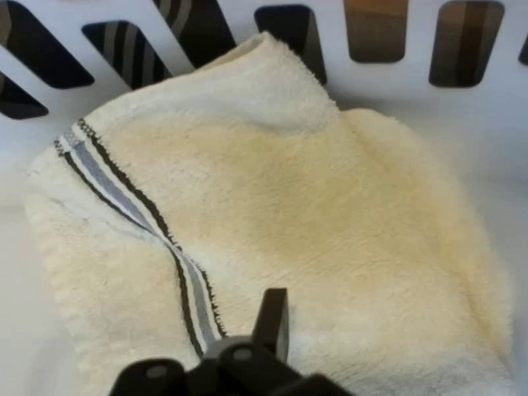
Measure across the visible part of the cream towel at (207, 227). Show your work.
Physical size ≈ 20.3 cm
Edge pixels: (33, 234), (480, 218)
Size in the image = √((480 − 33)² + (234 − 218)²) = 447 px
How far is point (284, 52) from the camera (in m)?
0.18
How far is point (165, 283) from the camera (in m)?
0.20
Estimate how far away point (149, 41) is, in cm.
17.9
